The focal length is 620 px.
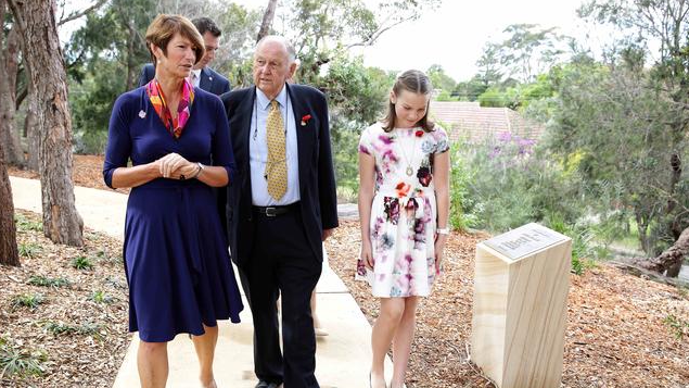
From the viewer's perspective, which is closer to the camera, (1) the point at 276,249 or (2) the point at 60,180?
(1) the point at 276,249

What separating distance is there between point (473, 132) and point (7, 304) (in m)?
20.9

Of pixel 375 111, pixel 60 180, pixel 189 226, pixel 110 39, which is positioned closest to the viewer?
pixel 189 226

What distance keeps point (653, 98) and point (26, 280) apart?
1170cm

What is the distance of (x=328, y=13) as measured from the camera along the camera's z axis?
13.2m

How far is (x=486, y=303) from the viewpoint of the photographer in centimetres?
356

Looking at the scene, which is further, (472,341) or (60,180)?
(60,180)

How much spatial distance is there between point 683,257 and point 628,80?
3.73 metres

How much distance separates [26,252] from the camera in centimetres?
546

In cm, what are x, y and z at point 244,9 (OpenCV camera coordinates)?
(-281, -519, 1740)

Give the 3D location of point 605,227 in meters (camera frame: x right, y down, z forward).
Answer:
(5.21, 0.67, 12.33)

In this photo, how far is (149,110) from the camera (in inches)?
104

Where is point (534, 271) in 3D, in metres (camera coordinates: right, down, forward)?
(1.01, 0.41, 3.30)

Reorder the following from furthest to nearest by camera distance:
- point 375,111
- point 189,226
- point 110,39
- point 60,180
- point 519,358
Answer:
point 110,39
point 375,111
point 60,180
point 519,358
point 189,226

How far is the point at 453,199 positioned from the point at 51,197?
483 centimetres

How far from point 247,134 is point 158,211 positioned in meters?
0.60

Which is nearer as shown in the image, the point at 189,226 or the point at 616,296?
the point at 189,226

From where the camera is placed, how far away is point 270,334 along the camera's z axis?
3243mm

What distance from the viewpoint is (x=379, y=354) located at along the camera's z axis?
3289 mm

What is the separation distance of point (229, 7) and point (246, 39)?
1.11m

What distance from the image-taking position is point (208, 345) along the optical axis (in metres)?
3.00

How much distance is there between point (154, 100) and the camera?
8.65 ft

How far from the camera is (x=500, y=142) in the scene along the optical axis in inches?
674
